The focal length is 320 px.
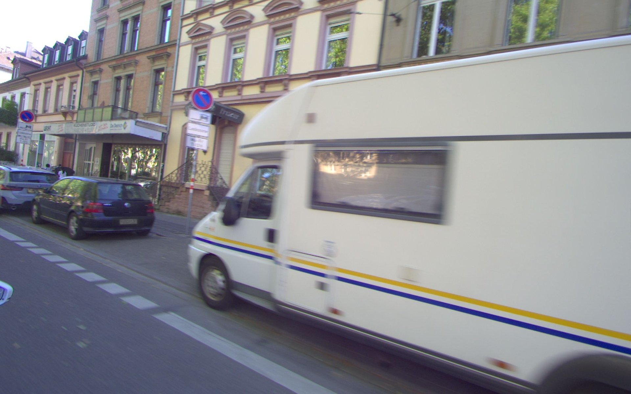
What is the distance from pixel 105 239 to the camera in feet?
25.8

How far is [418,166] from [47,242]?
26.0 ft

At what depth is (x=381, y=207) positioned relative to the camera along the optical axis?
2889 millimetres

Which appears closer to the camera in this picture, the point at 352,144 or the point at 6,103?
the point at 352,144

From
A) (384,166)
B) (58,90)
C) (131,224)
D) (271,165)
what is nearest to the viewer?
(384,166)

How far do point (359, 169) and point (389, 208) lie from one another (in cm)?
47

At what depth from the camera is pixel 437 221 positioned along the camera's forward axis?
2.56 m

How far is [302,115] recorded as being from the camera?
332cm

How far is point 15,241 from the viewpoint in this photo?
259 inches

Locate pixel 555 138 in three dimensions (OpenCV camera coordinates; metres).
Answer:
(1.59, -0.43, 2.16)

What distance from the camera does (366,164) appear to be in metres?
2.97

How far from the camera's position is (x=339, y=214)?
3.09m

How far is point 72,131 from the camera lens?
17835mm

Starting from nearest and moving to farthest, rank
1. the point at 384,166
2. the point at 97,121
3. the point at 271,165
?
the point at 384,166 < the point at 271,165 < the point at 97,121

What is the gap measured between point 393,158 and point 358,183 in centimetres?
39

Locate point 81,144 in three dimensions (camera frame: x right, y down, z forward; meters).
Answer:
(-15.66, -3.91, 21.51)

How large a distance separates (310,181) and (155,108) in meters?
17.3

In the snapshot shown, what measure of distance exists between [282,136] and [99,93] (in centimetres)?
2234

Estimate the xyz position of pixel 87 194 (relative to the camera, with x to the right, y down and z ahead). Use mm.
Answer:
(-5161, -251, 7294)

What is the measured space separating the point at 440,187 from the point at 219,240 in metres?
2.84

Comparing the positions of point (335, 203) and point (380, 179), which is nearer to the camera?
point (380, 179)

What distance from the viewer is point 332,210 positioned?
10.1 feet

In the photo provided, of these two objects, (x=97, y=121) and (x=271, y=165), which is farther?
(x=97, y=121)
